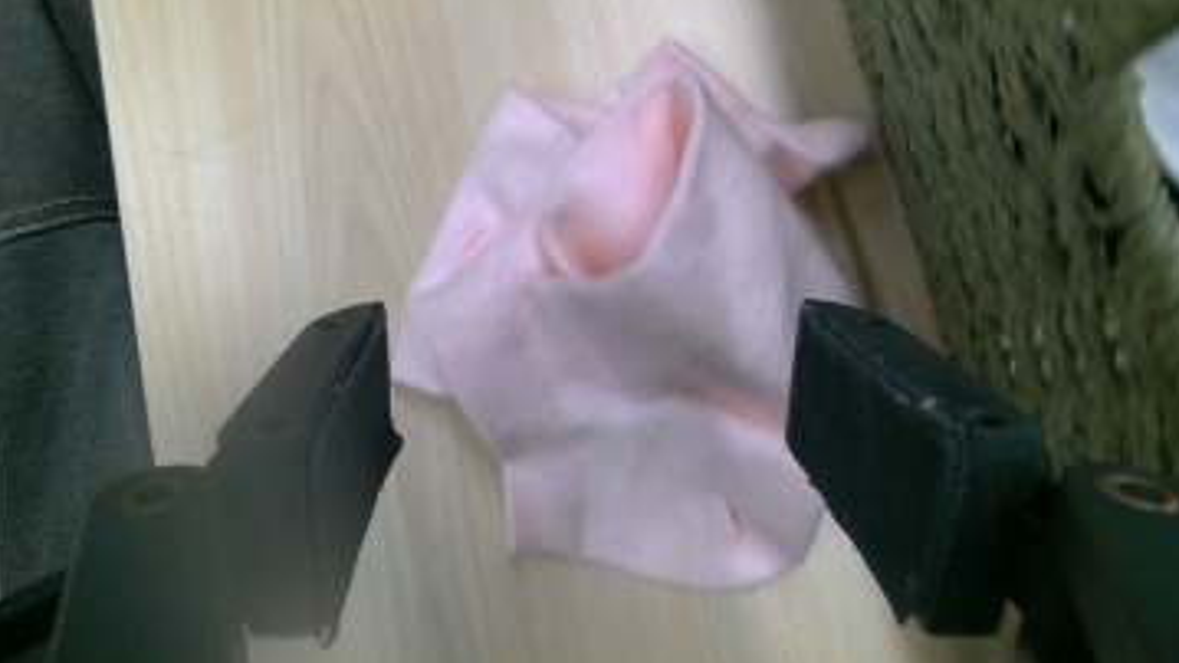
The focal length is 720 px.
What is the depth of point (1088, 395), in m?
0.124
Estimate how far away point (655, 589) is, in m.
0.176
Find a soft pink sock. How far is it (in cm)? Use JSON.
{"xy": [530, 306], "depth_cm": 16.5}
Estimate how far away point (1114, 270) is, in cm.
11.2
